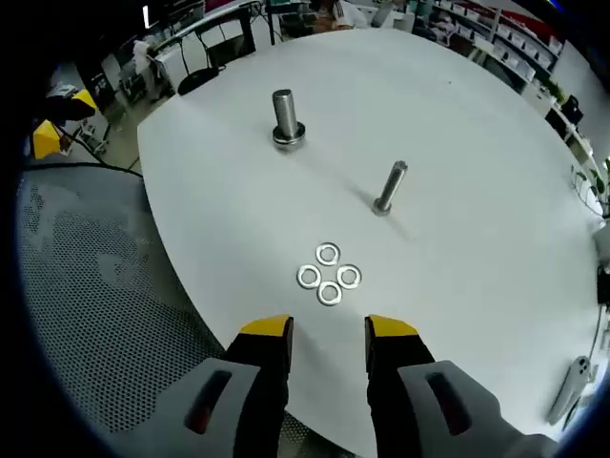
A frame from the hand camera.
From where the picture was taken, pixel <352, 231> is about 16.7cm away.
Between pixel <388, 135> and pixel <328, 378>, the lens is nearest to pixel <328, 378>.
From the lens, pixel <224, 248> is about 16.4cm away.
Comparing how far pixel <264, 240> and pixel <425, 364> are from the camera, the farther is pixel <264, 240>.
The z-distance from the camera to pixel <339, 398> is 11.4cm.
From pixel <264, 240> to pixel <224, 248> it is 3.8cm.
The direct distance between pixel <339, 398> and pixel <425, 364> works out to 10.2cm.
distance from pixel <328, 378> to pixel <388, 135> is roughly 25.2cm
